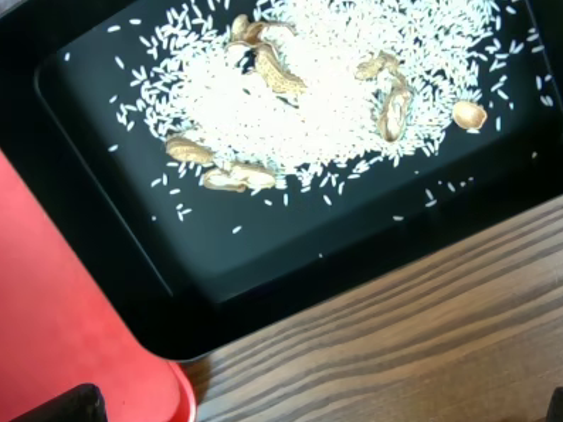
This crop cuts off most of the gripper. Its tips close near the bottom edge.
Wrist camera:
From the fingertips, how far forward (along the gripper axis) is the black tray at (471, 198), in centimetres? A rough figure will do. roughly 17 cm
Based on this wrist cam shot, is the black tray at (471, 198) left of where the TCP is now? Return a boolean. false
